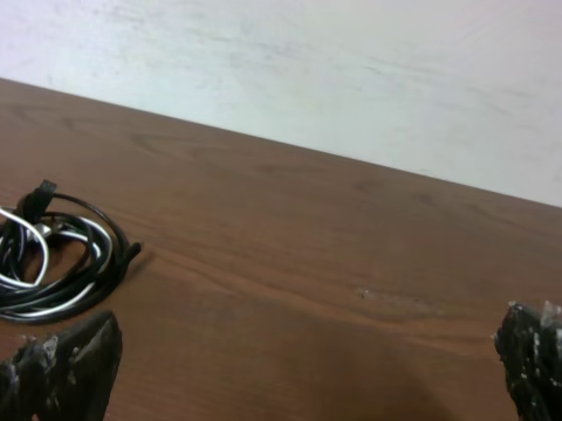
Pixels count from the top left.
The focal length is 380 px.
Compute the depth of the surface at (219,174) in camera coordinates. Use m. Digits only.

0.504

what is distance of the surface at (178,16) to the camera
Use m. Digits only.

0.564

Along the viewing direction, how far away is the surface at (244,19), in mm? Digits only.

543

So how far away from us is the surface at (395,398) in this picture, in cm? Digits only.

26.5

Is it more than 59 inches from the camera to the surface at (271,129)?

no

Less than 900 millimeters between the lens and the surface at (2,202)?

yes

